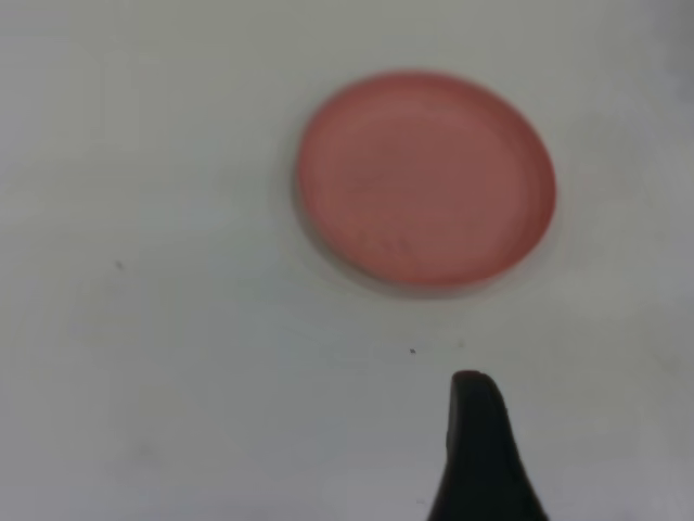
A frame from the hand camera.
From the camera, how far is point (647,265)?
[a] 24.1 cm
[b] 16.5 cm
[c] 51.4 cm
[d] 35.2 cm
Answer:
[c]
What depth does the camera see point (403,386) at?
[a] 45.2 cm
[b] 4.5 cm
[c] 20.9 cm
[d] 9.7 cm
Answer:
[a]
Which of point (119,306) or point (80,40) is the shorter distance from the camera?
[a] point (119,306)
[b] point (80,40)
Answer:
[a]
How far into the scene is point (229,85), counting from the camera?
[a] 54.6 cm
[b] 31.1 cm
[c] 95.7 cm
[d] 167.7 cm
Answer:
[a]
